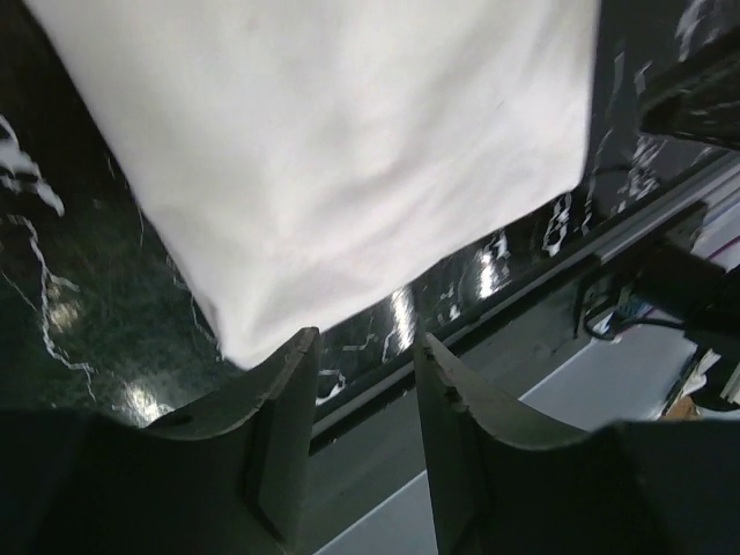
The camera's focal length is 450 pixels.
<question>does the spot at pixel column 309, row 98 sit closer to the lens than the spot at pixel column 590, row 179 does
Yes or no?</question>
<answer>yes</answer>
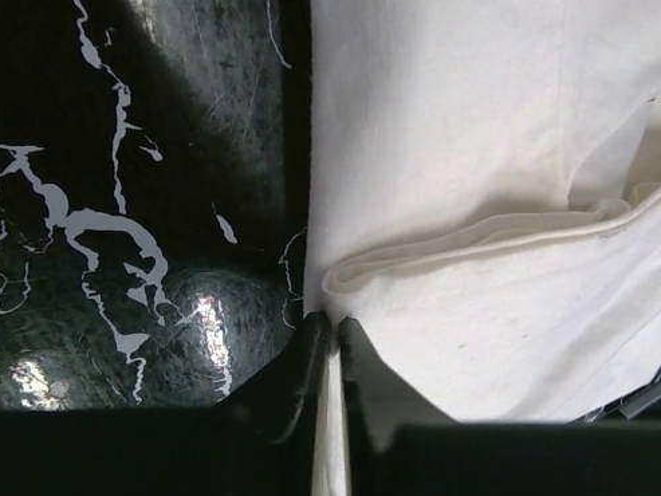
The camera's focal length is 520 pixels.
<question>does the spot at pixel column 423, row 237 sit closer to the lens than the spot at pixel column 11, row 56 does
Yes or no?</question>
<answer>no</answer>
